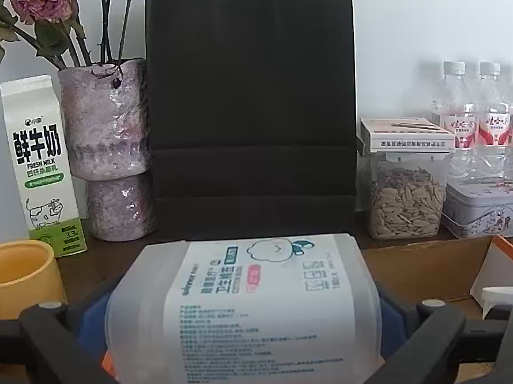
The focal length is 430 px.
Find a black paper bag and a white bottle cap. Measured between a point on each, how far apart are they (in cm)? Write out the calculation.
Black paper bag: at (251, 69), depth ≈ 49.8 cm
White bottle cap: at (449, 67), depth ≈ 54.7 cm
Offset across the image ≈ 28.4 cm
Depth offset = 54.7 − 49.8 = 4.9 cm
Distance = √(offset across the image² + depth offset²) = √(28.4² + 4.9²) = 28.8 cm
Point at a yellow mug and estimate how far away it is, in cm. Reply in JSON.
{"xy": [11, 287], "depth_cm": 31.6}
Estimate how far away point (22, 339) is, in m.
0.08
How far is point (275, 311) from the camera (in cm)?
11.4
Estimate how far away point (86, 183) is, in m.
0.56
